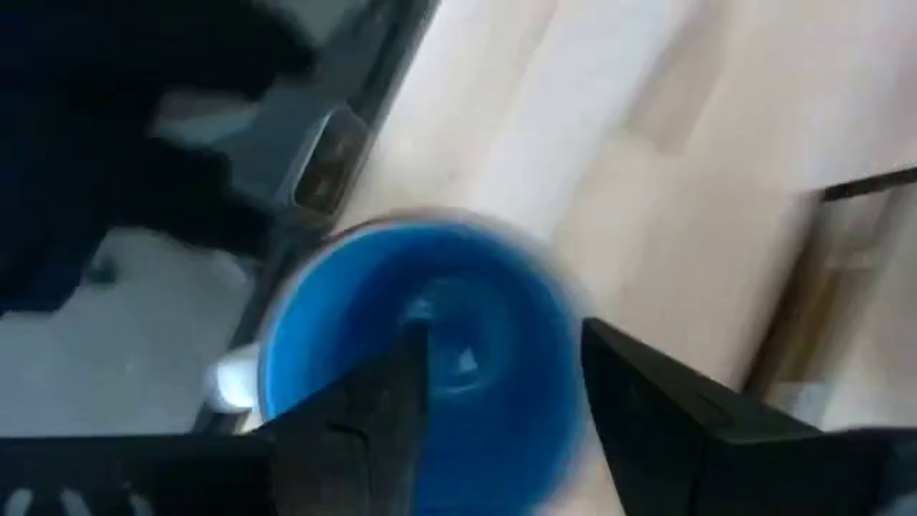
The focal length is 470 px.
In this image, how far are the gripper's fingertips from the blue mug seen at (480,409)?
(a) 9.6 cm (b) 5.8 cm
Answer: (a) 9.6 cm
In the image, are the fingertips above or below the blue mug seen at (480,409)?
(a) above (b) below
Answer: (a) above
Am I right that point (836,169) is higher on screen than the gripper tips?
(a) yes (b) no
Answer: (a) yes
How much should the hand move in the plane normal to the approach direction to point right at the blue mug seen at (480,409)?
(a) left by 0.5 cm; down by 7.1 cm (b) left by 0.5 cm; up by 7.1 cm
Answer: (a) left by 0.5 cm; down by 7.1 cm
